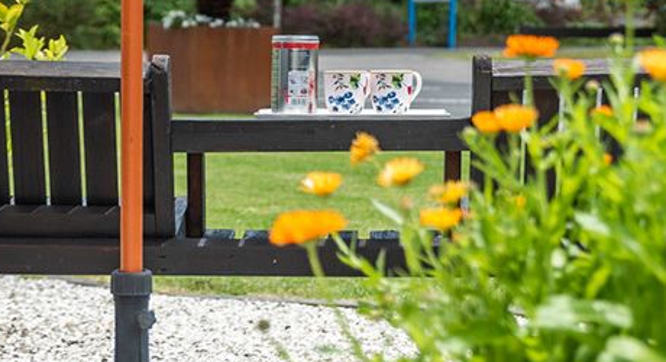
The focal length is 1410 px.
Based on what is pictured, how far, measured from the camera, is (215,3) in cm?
1297

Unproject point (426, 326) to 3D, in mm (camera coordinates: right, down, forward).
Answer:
(131, 204, 1980)

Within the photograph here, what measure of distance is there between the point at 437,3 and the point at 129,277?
1088 inches

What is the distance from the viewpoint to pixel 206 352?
4.45 m

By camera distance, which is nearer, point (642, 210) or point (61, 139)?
point (642, 210)

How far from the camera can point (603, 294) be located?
190cm

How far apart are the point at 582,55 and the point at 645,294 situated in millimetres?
21110

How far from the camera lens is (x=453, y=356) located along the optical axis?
1.90 metres

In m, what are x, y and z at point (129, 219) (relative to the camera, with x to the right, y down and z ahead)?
(-0.44, 0.08, 3.11)

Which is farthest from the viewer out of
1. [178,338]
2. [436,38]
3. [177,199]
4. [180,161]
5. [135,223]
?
[436,38]

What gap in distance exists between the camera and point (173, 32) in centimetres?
1294

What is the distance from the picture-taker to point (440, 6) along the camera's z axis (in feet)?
98.5

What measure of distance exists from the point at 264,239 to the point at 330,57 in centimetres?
1933

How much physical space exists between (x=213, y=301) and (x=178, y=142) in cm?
183

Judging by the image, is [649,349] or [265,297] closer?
[649,349]

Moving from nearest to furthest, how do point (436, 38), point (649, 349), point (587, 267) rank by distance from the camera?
point (649, 349), point (587, 267), point (436, 38)

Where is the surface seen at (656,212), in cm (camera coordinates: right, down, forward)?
(40, 4, 172)

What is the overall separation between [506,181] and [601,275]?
263mm

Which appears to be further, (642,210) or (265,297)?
(265,297)

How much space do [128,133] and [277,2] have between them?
64.4 feet

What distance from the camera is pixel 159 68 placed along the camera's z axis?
3312 mm

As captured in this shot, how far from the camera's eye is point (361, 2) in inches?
1149

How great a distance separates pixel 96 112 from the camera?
11.4 feet
